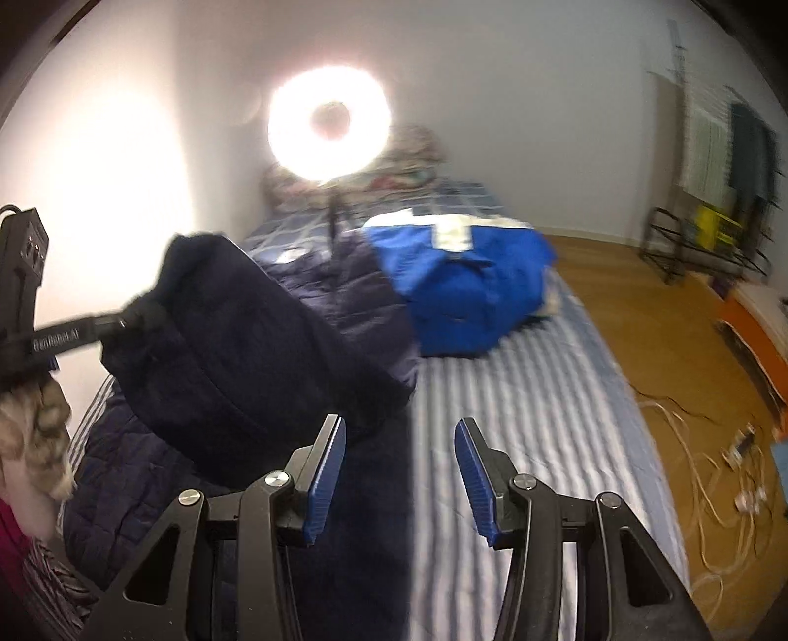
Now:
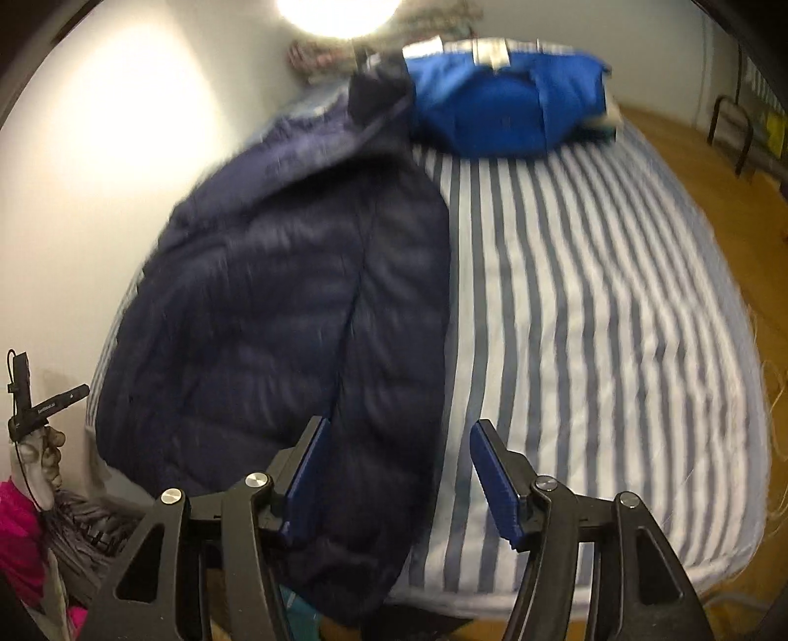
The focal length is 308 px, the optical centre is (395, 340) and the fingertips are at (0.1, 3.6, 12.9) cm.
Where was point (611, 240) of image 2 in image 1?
[537, 429]
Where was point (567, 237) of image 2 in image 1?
[501, 433]
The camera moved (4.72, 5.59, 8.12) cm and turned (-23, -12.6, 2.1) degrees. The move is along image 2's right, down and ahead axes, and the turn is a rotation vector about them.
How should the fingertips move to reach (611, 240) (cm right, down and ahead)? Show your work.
Same point in image 1: (537, 429)
Lens distortion: too large to triangulate
Estimated depth ≈ 20.8 cm
Right of the camera ≈ 18.8 cm
Down from the camera ≈ -8.7 cm
From the fingertips = (right, down, depth) − fingertips = (18.8, -8.7, 20.8) − (0.1, 3.6, 12.9) = (18.7, -12.3, 7.9) cm
If I closed now, would that point be between the fingertips? no
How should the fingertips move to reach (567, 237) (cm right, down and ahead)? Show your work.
Same point in image 1: (501, 433)
Lens distortion: too large to triangulate
Estimated depth ≈ 22.4 cm
Right of the camera ≈ 14.8 cm
Down from the camera ≈ -8.9 cm
From the fingertips = (right, down, depth) − fingertips = (14.8, -8.9, 22.4) − (0.1, 3.6, 12.9) = (14.7, -12.5, 9.5) cm
If I closed now, would that point be between the fingertips? no
